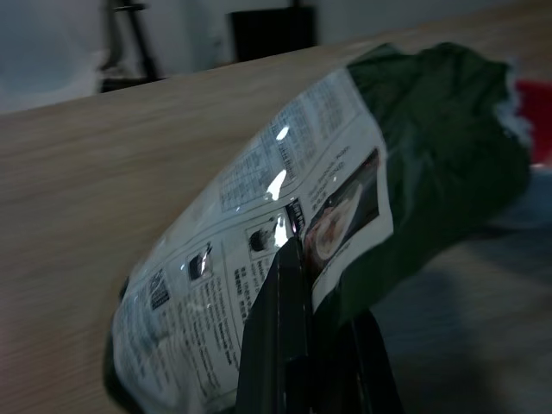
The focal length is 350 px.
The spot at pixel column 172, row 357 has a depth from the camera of 12.5 centimeters.
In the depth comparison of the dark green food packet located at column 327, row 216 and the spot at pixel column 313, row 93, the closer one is the dark green food packet located at column 327, row 216.
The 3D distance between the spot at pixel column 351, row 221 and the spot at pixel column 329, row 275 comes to 1.4 centimeters.
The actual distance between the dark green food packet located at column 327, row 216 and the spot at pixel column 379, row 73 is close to 5.0 centimeters.
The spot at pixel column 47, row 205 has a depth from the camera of 32.2 centimeters.
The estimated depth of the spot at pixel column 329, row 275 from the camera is 7.8 centimeters.
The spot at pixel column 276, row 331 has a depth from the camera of 7.0 centimeters.
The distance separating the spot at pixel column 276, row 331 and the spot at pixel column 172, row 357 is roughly 7.4 centimeters.
